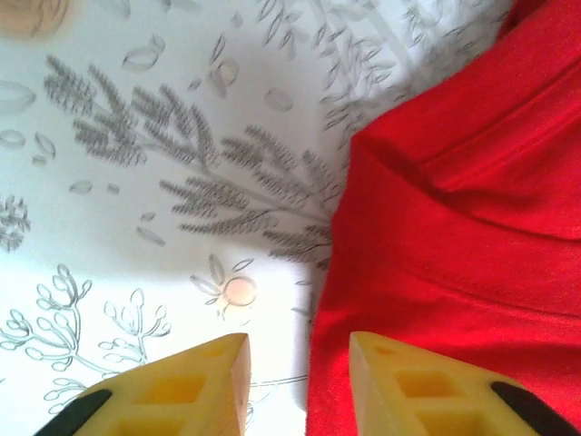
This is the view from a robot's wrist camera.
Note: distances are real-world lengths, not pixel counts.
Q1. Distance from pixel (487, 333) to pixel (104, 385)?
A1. Going straight from pixel (104, 385) to pixel (487, 333) covers 12.1 cm.

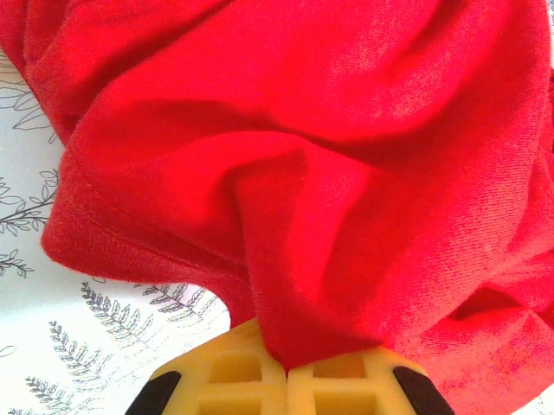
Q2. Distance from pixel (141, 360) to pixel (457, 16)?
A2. Going straight from pixel (457, 16) to pixel (141, 360) covers 16.7 cm.

